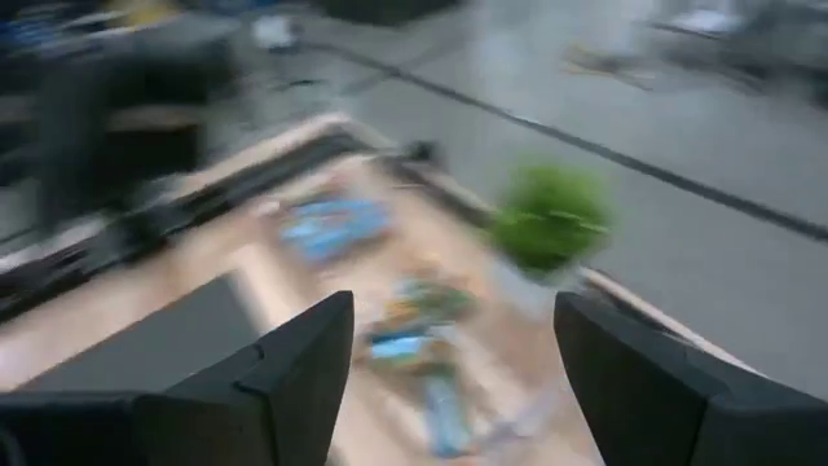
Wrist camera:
1. Is the gap between the fingertips and the plant located at 550,221 smaller than 10 cm? (Y/N)
N.
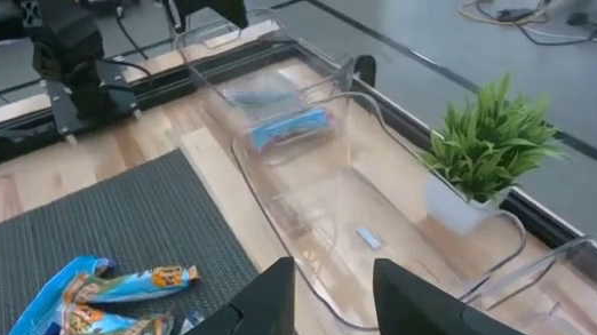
2. Is the gap between the fingertips and the plant located at 493,143 smaller than 60 cm? (Y/N)
Y.
